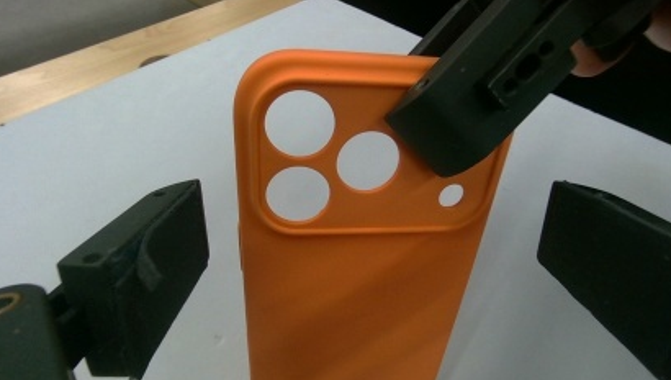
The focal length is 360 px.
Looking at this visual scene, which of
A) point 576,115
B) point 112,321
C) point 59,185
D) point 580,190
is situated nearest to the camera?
point 112,321

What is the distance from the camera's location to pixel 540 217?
27.5 centimetres

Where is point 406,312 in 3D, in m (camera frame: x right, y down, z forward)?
(0.023, 0.039, 0.112)

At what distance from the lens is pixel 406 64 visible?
0.081 metres

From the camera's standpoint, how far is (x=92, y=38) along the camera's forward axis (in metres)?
1.598

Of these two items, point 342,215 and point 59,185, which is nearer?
point 342,215

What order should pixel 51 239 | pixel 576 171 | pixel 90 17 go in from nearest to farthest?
pixel 51 239 < pixel 576 171 < pixel 90 17

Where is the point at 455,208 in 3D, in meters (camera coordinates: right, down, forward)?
(0.033, 0.005, 0.096)

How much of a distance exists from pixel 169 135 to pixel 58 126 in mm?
87

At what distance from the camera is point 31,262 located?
210 millimetres

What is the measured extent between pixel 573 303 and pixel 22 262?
1.130 ft

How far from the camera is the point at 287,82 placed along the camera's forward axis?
78 mm

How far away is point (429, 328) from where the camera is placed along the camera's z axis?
11.8cm

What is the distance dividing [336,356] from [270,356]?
21mm

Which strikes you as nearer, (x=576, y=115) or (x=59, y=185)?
(x=59, y=185)

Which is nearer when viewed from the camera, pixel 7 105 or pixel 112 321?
pixel 112 321

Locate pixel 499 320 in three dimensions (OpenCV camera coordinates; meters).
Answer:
(0.102, 0.081, 0.219)

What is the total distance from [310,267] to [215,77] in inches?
11.88

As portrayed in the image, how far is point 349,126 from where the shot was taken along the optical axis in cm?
8.4

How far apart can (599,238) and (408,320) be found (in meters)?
0.060

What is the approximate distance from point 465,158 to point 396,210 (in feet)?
0.072

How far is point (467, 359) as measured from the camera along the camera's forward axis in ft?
0.663

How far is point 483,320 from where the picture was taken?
0.218m
